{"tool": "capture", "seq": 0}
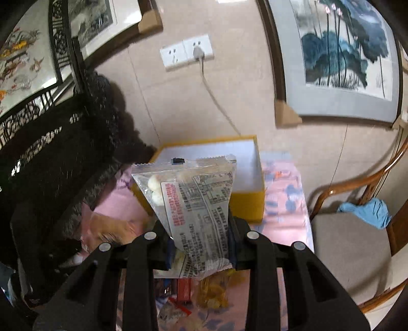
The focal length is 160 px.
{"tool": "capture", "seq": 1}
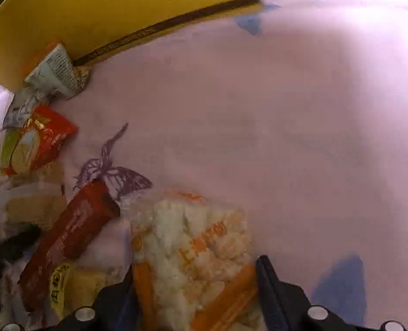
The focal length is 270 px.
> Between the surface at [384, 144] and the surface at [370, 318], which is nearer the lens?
surface at [370, 318]
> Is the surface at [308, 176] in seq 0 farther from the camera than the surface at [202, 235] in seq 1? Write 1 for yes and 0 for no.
1
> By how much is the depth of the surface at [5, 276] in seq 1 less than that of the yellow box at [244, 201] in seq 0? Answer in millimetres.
105
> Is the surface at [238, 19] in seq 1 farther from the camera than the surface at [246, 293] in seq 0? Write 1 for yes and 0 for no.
0
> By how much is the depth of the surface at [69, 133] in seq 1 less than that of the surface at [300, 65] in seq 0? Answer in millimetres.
109
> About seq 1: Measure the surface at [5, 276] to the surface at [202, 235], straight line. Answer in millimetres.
236
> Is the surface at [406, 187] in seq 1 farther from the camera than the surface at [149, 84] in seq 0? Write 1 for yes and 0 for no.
0
